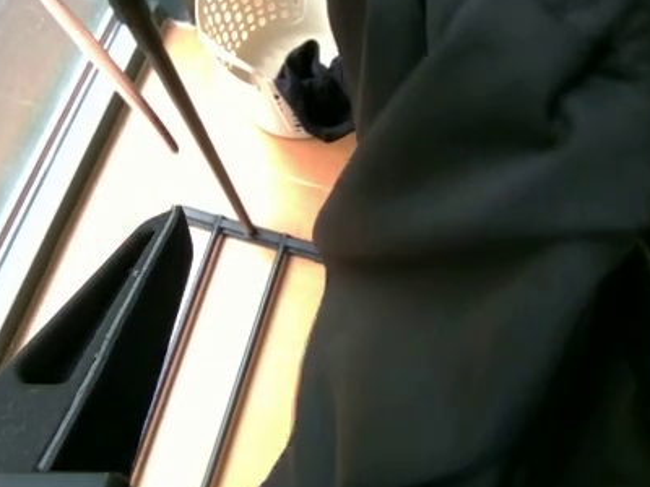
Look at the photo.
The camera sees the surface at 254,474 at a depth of 1.12 meters.
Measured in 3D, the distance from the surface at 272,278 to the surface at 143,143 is 0.49 meters.
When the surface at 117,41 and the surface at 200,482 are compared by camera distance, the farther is the surface at 117,41.
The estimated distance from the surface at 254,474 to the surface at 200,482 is 0.11 meters.
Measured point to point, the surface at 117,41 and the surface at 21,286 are 0.64 meters apart.
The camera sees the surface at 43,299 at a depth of 1.25 meters.
